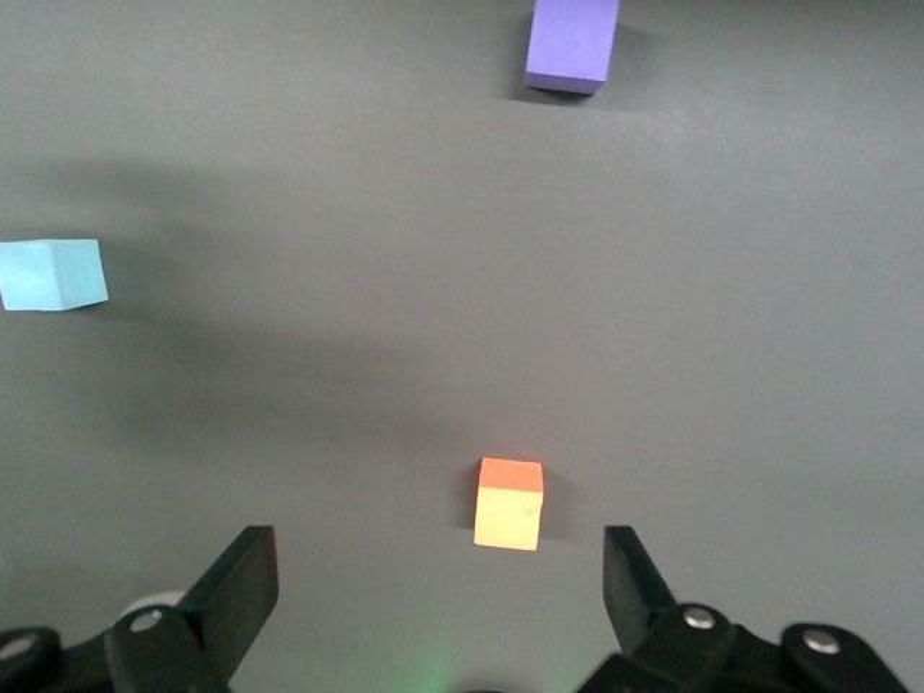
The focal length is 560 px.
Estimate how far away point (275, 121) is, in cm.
50.5
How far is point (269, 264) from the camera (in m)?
0.539
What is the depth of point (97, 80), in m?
0.509
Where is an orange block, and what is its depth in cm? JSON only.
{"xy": [508, 506], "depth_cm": 52.2}
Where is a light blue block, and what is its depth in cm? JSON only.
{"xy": [54, 275], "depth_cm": 50.3}
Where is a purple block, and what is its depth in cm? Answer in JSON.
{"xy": [572, 45], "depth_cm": 41.7}
